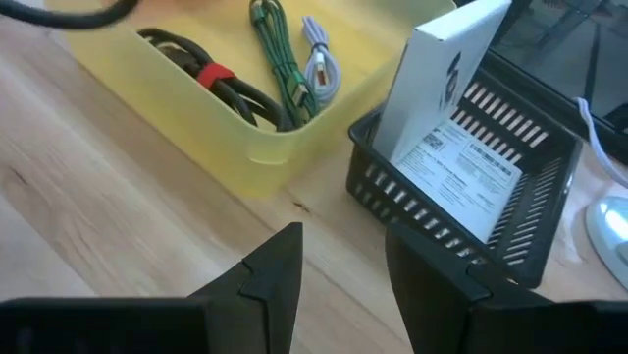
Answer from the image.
> To get to the black basket at x=504, y=119 in this view, which way must the yellow bin at x=253, y=156 slide, left or right?
right
> Could you check if the yellow bin at x=253, y=156 is to the left or right of the white box at x=449, y=40 in this image?
left
> The yellow bin at x=253, y=156 doesn't move. Which direction in the frame, up or down, does the white box at x=449, y=40 have to travel to reach it?
down
> Compared with the black basket at x=504, y=119, is the white box at x=449, y=40 closer to the camera or farther from it?
closer
